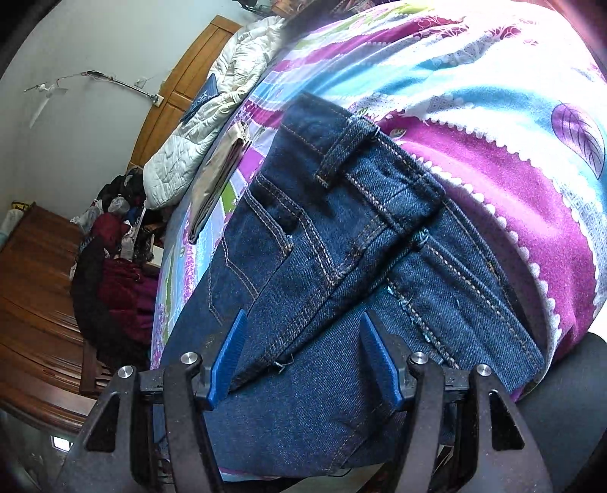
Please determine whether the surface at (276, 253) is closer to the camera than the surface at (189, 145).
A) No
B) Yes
B) Yes
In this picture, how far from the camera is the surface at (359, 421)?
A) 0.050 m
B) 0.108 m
B) 0.108 m
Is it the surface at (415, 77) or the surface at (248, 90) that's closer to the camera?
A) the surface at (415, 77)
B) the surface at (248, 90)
A) the surface at (415, 77)
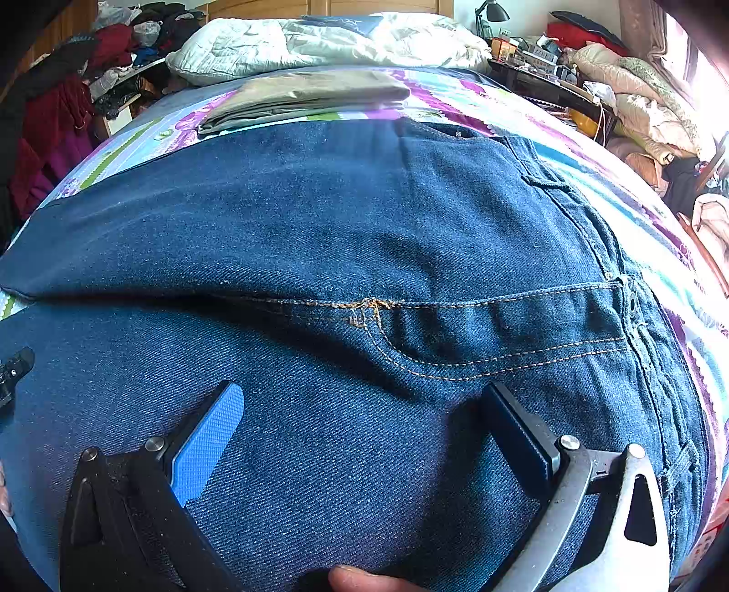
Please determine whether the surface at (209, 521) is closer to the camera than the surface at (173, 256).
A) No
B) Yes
B) Yes
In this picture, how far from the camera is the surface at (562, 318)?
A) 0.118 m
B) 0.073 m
A) 0.118 m
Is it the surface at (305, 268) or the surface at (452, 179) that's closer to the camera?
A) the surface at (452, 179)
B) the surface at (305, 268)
B) the surface at (305, 268)
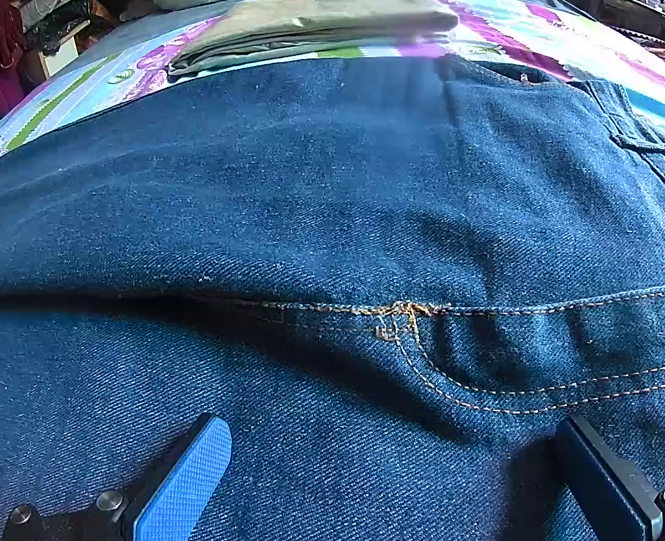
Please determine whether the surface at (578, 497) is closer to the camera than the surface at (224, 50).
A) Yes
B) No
A) Yes
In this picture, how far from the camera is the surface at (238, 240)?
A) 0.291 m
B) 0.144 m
B) 0.144 m
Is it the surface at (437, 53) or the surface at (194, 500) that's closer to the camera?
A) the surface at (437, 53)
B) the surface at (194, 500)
B) the surface at (194, 500)
